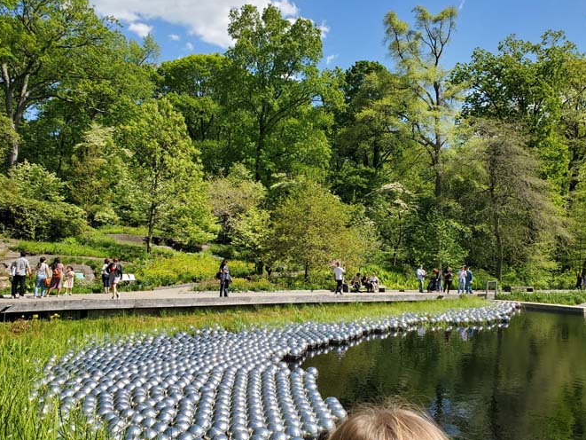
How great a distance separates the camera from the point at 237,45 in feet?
116

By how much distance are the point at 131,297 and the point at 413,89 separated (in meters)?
24.5

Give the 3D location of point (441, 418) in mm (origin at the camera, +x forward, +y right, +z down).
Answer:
(6625, 2247, 2994)

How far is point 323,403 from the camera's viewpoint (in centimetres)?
633

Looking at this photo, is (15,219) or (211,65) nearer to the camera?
(15,219)

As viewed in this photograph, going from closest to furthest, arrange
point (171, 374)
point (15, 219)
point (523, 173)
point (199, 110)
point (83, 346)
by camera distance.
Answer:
point (171, 374)
point (83, 346)
point (15, 219)
point (523, 173)
point (199, 110)

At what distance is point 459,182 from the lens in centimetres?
3036

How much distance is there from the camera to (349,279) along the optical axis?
2237 cm

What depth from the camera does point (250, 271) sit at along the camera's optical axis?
72.3 ft

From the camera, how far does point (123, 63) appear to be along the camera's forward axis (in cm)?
3267

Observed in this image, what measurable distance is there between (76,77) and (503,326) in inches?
1213

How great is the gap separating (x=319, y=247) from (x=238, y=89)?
21.0 m

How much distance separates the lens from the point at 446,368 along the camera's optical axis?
951cm

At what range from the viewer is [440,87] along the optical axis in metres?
30.9

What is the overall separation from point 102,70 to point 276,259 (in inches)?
834

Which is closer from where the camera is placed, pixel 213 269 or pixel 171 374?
pixel 171 374

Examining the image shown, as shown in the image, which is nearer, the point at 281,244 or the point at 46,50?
the point at 281,244

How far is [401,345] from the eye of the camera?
1161cm

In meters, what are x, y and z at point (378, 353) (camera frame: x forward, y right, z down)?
(10.61, 2.06, 3.23)

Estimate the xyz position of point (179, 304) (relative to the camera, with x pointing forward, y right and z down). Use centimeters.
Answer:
(1328, -347, 259)

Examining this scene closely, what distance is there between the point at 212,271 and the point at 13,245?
27.9 ft

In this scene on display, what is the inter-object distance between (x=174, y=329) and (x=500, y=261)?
22.9 m

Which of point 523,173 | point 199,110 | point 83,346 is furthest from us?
point 199,110
